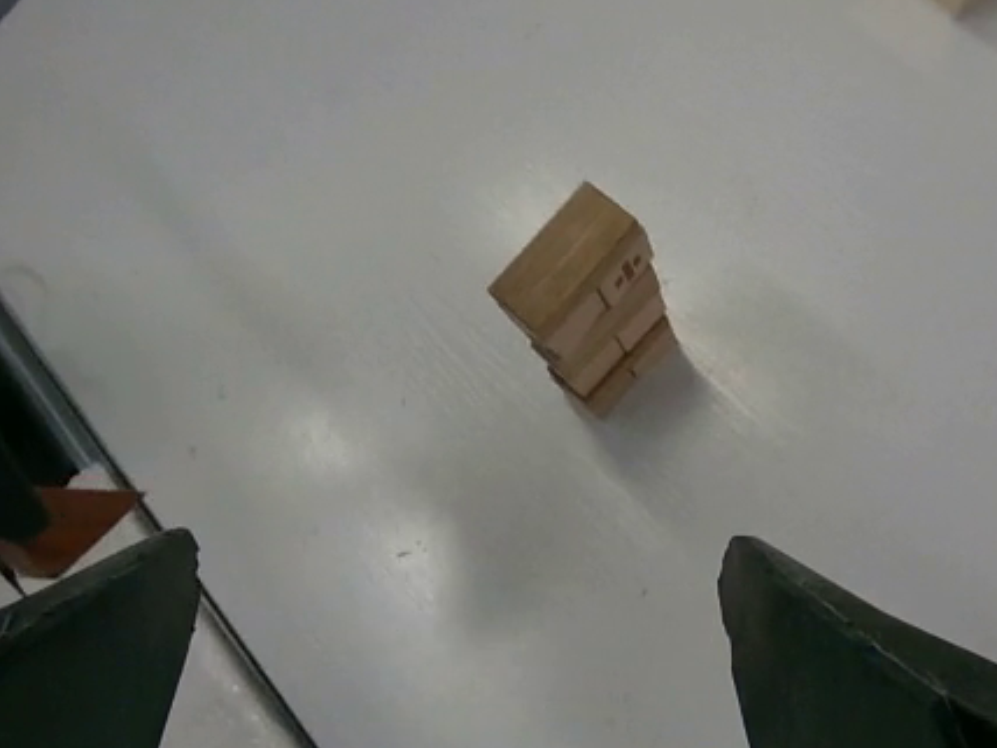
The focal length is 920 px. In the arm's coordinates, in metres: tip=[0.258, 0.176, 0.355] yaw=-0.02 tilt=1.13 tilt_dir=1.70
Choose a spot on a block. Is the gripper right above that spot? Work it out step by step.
Block: at (592, 250)
Spot straight below the gripper: (691, 621)
Offset right in the picture: about -0.014 m
Offset up in the picture: about 0.139 m
Picture right, in the arm's axes = (cos(yaw), sin(yaw)) = (cos(-0.02), sin(-0.02)) = (1.000, -0.020)
Picture up, in the arm's axes = (-sin(yaw), cos(yaw)) = (0.020, 1.000)
Move = offset right * picture right + offset up * picture up = -0.014 * (1.000, -0.020) + 0.139 * (0.020, 1.000) = (-0.011, 0.139) m
Target = tip + move = (0.258, 0.176) + (-0.011, 0.139) = (0.247, 0.315) m
Length of the move = sqrt((-0.011)^2 + 0.139^2) = 0.139 m
Lined up (within 0.02 m)? 0.139 >= 0.02, so no
